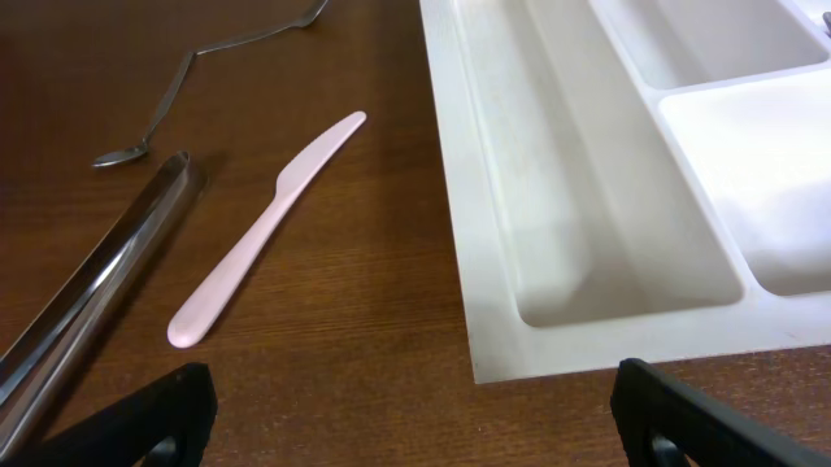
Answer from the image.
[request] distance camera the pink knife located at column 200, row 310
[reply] 21.8 centimetres
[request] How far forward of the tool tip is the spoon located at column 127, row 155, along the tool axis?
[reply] 21.9 centimetres
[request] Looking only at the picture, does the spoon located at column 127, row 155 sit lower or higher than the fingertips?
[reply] Higher
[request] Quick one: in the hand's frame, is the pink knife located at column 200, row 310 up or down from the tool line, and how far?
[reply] 5.9 centimetres down
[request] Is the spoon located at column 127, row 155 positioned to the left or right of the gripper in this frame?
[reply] Left
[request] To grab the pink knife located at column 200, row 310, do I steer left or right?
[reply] Left
